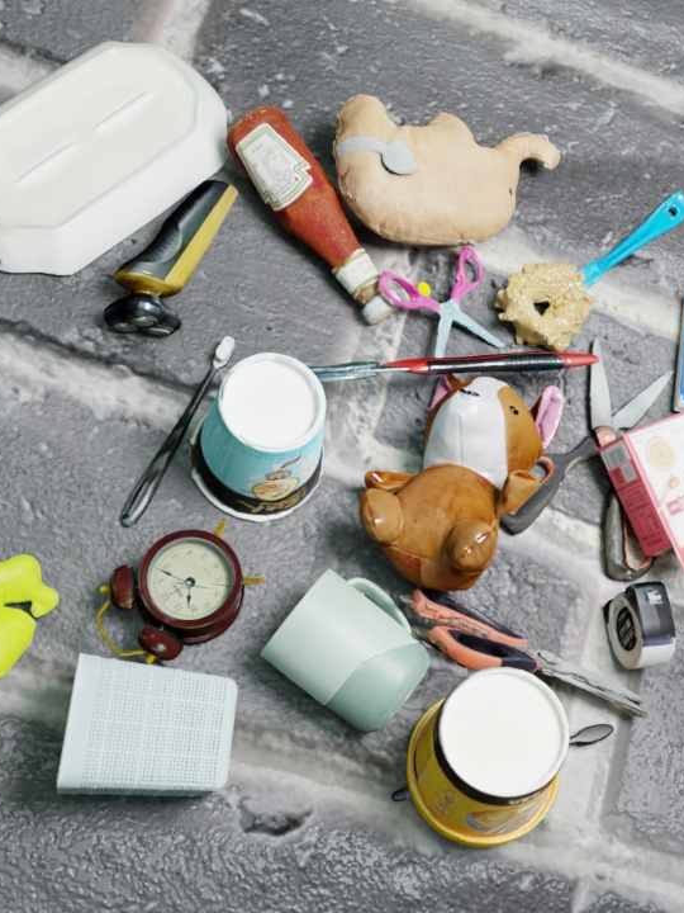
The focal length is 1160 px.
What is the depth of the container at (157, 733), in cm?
82.1
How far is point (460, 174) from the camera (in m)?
0.999
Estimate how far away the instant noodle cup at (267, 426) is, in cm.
89.7
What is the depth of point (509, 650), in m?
0.911
